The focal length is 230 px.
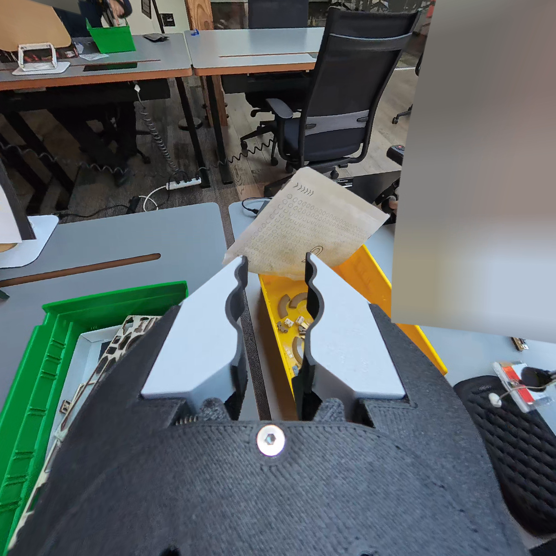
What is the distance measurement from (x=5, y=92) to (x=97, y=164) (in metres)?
0.669

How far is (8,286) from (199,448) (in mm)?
701

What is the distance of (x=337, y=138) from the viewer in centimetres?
135.6

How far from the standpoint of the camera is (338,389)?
0.214ft

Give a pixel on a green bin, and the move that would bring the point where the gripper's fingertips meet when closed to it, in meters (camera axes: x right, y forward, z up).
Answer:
(63, 340), offset (-0.339, 0.216, -0.113)

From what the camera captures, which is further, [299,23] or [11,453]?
[299,23]

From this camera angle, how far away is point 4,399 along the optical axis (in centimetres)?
37.4

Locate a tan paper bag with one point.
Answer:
(303, 228)

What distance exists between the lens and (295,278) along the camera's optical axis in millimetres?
228

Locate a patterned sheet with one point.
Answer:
[126, 334]

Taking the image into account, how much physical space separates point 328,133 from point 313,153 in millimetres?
128

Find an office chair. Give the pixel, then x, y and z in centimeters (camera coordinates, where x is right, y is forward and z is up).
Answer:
(340, 99), at (31.4, 118.1, 90.4)

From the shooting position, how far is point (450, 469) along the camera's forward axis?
4.9 centimetres

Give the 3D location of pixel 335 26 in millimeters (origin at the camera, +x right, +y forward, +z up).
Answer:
(216, 883, 953)

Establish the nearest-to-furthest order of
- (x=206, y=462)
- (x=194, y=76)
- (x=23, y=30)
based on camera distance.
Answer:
(x=206, y=462)
(x=23, y=30)
(x=194, y=76)

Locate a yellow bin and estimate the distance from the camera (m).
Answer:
(370, 279), 0.442 m

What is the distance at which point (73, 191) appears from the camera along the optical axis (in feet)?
6.017

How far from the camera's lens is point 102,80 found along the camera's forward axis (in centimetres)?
116.5

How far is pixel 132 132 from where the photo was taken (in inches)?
70.73

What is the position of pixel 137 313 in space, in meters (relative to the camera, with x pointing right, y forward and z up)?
(-0.249, 0.414, -0.062)

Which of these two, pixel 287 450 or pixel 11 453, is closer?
pixel 287 450

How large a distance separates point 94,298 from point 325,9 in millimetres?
4965
